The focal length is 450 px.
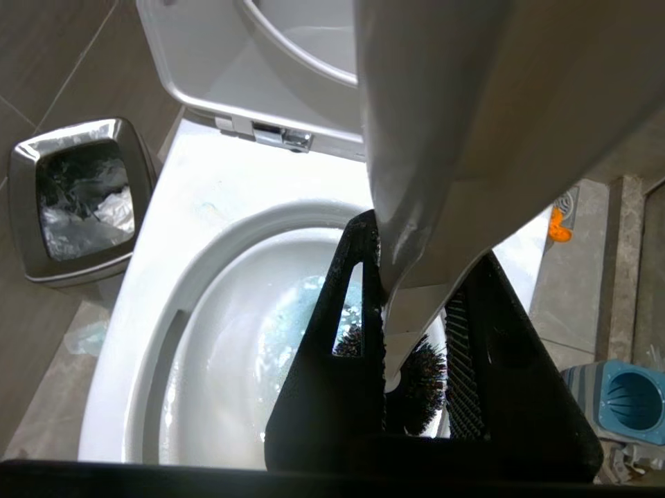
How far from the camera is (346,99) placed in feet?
1.299

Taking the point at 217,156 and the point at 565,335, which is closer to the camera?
the point at 217,156

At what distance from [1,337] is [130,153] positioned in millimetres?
368

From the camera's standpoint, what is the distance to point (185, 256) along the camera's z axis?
0.451 metres

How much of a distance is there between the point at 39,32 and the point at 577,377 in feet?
3.140

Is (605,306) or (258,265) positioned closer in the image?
(258,265)

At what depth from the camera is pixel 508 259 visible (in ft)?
1.433

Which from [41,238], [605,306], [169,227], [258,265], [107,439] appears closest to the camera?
[107,439]

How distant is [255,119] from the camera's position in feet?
1.489

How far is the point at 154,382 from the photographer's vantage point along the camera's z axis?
1.449ft

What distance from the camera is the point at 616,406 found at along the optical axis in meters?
0.630

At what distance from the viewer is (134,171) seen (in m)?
0.631

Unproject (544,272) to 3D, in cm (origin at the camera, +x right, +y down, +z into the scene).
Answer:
(42.2, 4.6, 85.5)

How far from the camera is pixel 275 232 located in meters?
0.508

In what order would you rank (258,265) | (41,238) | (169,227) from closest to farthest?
1. (169,227)
2. (258,265)
3. (41,238)

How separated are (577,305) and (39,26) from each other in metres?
0.987

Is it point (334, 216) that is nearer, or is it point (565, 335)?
point (334, 216)

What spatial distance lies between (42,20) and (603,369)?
3.078ft

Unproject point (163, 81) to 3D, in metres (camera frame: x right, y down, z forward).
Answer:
(-0.163, -0.162, 0.445)

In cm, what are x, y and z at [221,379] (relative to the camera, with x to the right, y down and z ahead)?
(-12.8, 15.1, 52.7)

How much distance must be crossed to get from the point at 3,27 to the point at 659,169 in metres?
1.070

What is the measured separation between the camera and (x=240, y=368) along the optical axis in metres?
0.548

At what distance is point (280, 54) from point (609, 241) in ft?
2.556
